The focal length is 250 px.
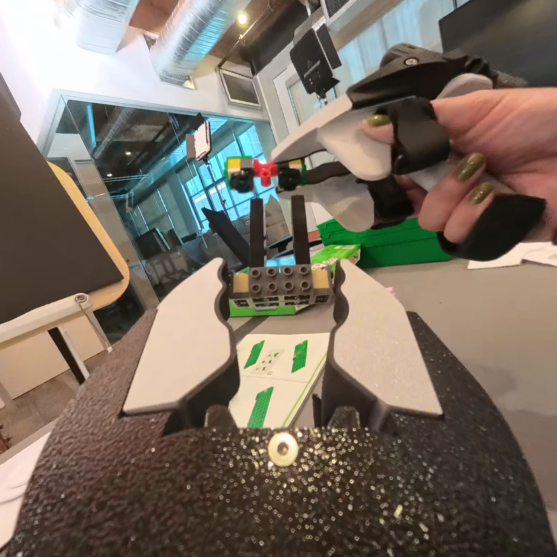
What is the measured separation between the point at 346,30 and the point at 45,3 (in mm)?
3250

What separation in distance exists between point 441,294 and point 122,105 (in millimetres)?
3275

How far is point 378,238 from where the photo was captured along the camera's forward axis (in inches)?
20.93

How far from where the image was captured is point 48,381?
9.315 feet

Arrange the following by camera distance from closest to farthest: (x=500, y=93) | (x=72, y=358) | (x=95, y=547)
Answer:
(x=95, y=547) < (x=500, y=93) < (x=72, y=358)

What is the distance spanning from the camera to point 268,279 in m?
0.130

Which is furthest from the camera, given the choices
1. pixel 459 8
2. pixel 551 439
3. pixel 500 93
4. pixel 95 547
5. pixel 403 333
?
pixel 459 8

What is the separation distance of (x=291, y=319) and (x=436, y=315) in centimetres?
22.9

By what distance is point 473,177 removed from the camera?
132mm

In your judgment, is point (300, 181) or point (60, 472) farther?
point (300, 181)

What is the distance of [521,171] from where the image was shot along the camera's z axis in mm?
132

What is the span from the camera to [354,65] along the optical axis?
11.408 ft

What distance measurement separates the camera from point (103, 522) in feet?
0.134

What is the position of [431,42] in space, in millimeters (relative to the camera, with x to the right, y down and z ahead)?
(1856, -2840, 2955)

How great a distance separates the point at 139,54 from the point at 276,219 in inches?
105.46

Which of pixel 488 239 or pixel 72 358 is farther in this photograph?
pixel 72 358

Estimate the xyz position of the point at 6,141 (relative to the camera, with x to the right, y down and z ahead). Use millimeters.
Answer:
(-359, -181, 330)

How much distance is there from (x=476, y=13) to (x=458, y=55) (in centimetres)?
280.9

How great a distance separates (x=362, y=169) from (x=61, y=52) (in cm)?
329.5

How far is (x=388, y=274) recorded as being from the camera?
501 millimetres

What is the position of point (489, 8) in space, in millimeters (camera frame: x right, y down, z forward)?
(1525, -1948, 1761)

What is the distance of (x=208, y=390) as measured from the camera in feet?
0.220

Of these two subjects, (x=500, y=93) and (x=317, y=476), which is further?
(x=500, y=93)
